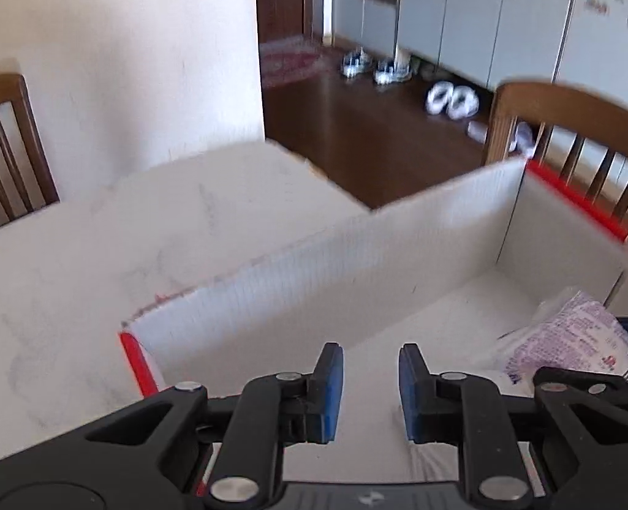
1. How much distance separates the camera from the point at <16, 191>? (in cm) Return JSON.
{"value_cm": 93.0}
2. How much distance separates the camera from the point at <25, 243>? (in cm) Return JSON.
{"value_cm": 40.6}
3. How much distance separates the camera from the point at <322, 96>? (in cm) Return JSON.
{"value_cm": 232.1}
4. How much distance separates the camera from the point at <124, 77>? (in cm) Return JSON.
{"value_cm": 99.2}
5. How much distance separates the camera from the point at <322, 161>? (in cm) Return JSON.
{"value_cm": 189.1}
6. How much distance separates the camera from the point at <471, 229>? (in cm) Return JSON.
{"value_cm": 31.0}
